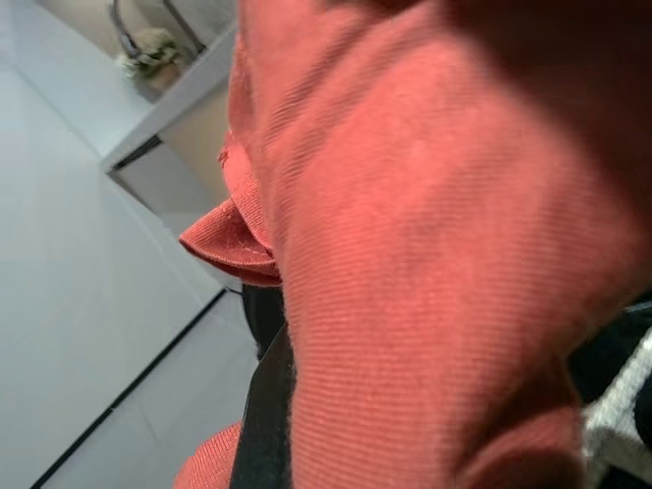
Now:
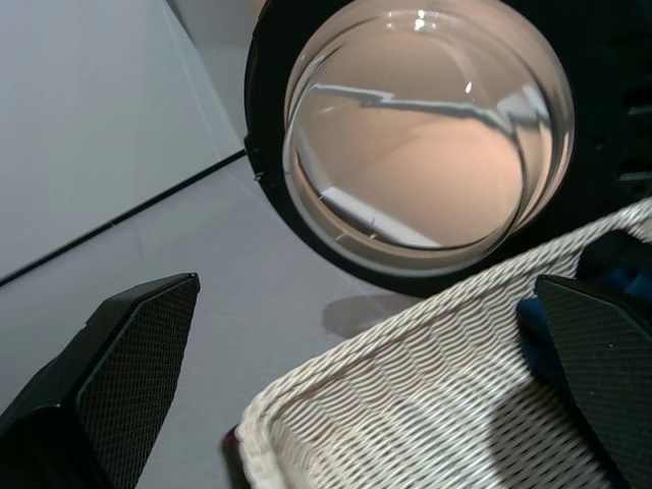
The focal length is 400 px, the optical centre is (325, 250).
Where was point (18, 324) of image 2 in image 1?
out of view
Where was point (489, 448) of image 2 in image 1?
out of view
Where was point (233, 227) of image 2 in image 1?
[241, 377]
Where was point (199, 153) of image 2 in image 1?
[182, 307]
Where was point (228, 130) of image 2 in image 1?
[205, 277]
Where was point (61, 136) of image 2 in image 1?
[42, 340]
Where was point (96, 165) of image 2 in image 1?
[83, 356]
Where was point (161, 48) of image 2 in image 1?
[122, 225]
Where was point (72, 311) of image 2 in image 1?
out of view
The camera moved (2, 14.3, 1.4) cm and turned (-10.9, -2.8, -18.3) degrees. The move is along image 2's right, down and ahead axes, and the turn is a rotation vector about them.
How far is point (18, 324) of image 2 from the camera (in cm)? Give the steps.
In image 1: out of view, so can't triangulate
Depth by eye ~ 127.6 cm
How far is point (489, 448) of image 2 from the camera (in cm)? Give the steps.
In image 1: out of view, so can't triangulate
Depth by eye ~ 25.7 cm
